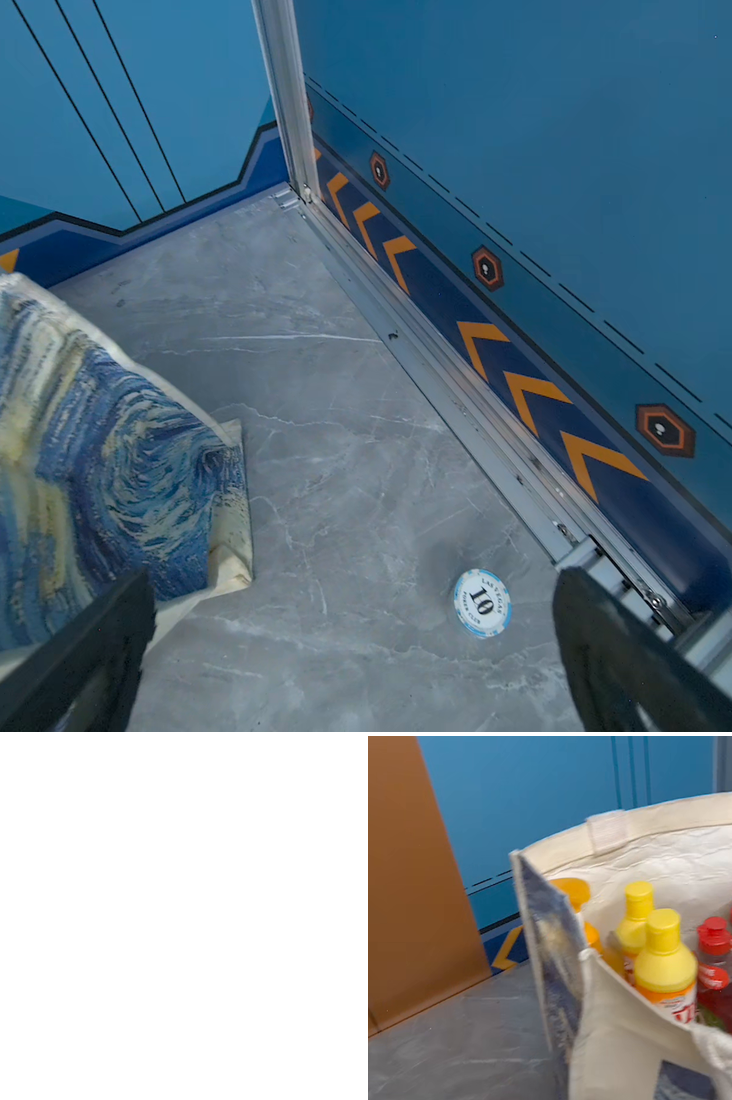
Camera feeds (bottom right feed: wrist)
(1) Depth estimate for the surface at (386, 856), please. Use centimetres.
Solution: 59.3
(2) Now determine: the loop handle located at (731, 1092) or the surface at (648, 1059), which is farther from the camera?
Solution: surface at (648, 1059)
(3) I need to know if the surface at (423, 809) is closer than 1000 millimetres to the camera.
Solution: Yep.
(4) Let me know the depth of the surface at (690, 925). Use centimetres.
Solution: 44.1
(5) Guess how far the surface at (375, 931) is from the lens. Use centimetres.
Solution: 62.3
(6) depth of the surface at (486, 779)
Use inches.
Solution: 24.5
